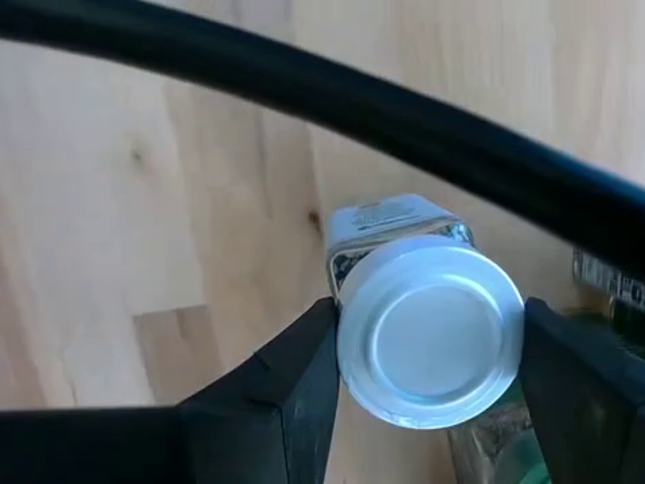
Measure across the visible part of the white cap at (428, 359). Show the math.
Actual span ≈ 4.4 cm
Edges: (425, 428), (435, 235)
Span in the image = √((435 - 425)² + (428 - 235)²) = 193 px
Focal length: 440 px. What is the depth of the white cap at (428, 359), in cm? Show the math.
Depth = focal length × actual span / span in the image = 440 × 4.4 / 193 = 10.0 cm
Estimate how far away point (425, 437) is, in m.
0.256
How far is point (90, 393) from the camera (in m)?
0.266
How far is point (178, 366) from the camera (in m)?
0.271
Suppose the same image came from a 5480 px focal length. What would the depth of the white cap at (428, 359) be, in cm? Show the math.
Depth = focal length × actual span / span in the image = 5480 × 4.4 / 193 = 124.9 cm
